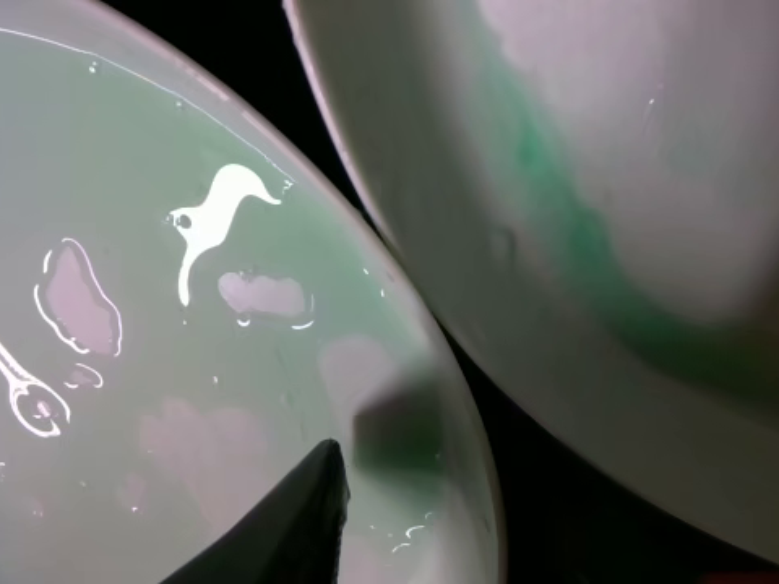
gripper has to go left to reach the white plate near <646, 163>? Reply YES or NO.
NO.

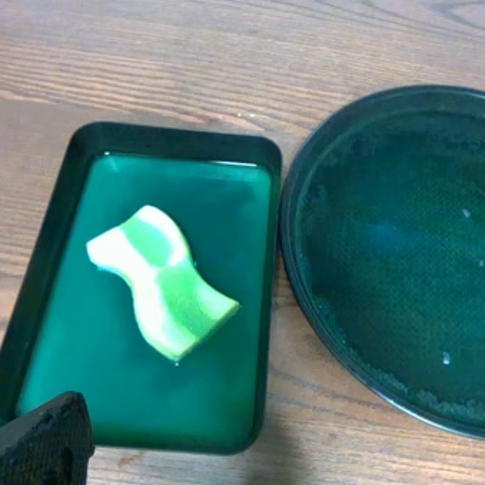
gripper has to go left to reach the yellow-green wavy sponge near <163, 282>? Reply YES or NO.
YES.

